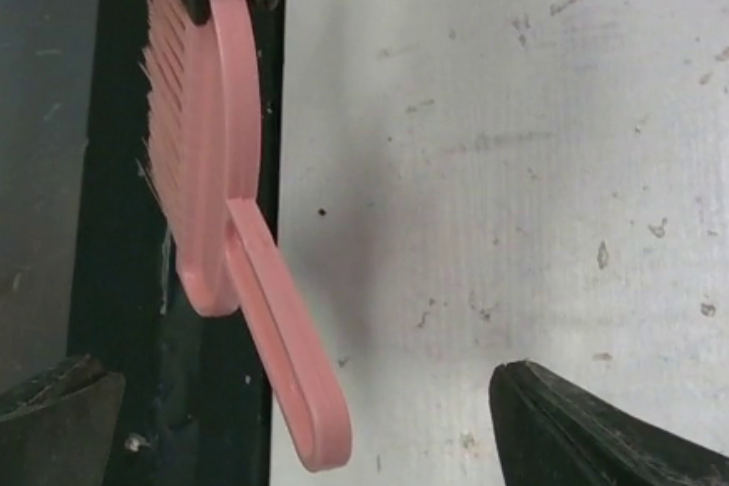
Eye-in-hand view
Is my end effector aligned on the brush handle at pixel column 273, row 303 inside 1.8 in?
Yep
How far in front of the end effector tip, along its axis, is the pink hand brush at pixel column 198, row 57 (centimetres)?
Around 9.9 cm
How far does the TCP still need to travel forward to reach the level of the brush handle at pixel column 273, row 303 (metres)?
Around 0.034 m
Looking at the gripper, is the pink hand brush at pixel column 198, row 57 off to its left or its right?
Left
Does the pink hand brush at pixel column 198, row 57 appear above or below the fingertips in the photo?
Above
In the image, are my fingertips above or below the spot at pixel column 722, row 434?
Above
